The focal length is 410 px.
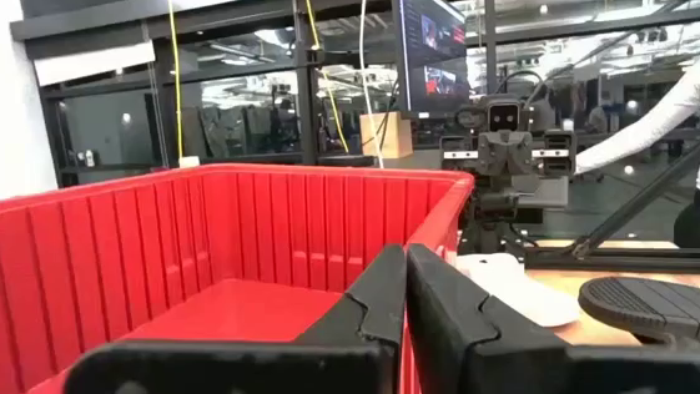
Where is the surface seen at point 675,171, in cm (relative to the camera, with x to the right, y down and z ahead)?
(51.9, -4.1, 61.4)

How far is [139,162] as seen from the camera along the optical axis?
4.48 m

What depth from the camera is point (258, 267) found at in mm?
695

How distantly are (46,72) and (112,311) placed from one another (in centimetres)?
518.9

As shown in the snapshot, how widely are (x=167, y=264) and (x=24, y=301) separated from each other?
0.611 feet

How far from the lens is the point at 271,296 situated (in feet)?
2.13

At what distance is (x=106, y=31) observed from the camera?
4.11 metres

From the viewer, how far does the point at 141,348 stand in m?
0.04

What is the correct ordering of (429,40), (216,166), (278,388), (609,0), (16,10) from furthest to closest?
(16,10) → (609,0) → (429,40) → (216,166) → (278,388)

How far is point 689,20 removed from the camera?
2.95 meters

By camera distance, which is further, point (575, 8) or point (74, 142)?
point (74, 142)

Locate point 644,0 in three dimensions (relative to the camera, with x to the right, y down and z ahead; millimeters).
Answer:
(2351, -1569, 3067)

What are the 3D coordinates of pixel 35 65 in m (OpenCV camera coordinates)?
(-3.391, -1.423, 4.457)

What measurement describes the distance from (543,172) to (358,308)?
0.58 meters

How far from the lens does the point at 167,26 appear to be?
151.45 inches

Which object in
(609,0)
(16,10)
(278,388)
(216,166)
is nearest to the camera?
(278,388)

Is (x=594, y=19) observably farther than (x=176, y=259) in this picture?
Yes

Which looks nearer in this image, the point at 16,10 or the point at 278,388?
the point at 278,388

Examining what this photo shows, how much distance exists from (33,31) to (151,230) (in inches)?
195.54

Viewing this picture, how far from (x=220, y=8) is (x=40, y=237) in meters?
3.71

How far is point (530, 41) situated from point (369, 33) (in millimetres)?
1376

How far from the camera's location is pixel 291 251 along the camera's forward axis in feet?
2.19

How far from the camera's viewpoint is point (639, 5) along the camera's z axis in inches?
121.39
